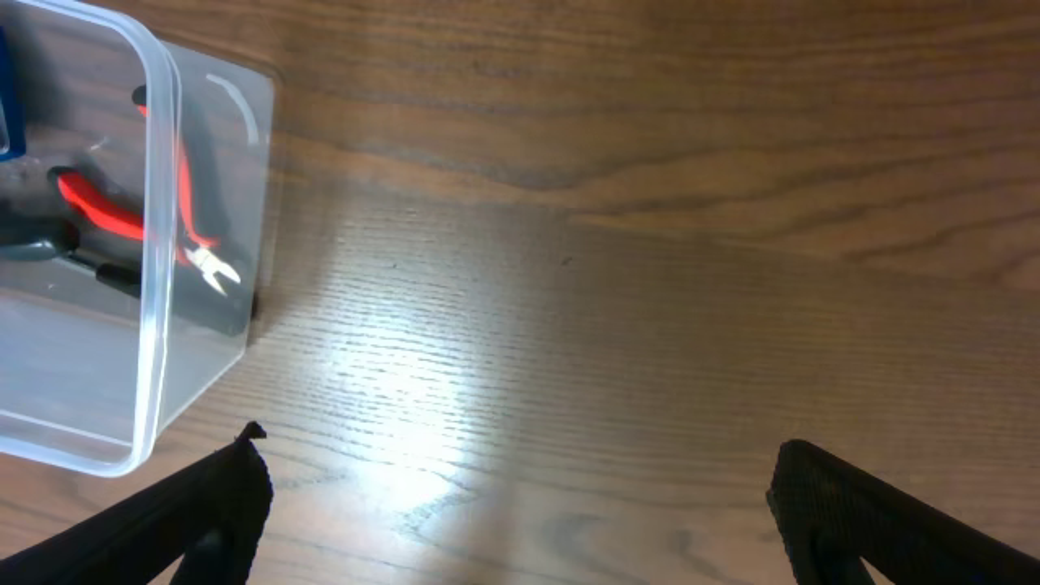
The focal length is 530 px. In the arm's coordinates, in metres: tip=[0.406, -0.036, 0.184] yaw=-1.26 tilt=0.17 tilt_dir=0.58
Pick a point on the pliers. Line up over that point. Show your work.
Pliers: at (117, 220)
Where the gripper would land: (534, 260)
Gap right in the image ~ -0.225 m
Gap up in the image ~ 0.021 m
Image right, in the arm's axes = (cos(yaw), sin(yaw)) = (cos(-1.26), sin(-1.26)) = (0.306, -0.952)
Image up, in the arm's axes = (-sin(yaw), cos(yaw)) = (0.952, 0.306)
Move = gap right * image right + gap up * image up = -0.225 * (0.306, -0.952) + 0.021 * (0.952, 0.306) = (-0.049, 0.221) m
New position = tip + move = (0.406, -0.036) + (-0.049, 0.221) = (0.357, 0.185) m
Distance to move = sqrt((-0.049)**2 + 0.221**2) = 0.226 m
Lined up already (within 0.02 m)? 0.226 >= 0.02, so no
